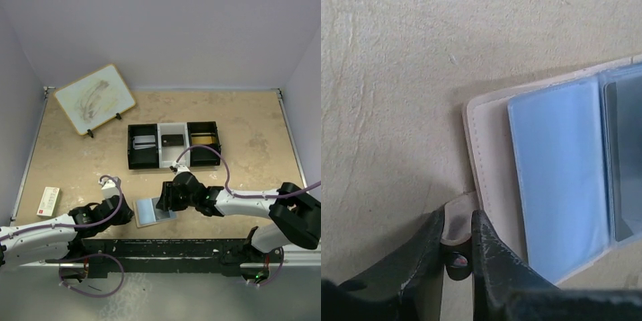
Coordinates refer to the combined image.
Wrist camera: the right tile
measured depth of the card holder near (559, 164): 16 cm
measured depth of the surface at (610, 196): 18 cm
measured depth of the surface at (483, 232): 11 cm
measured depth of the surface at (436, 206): 15 cm
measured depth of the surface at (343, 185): 13 cm
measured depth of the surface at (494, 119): 15 cm
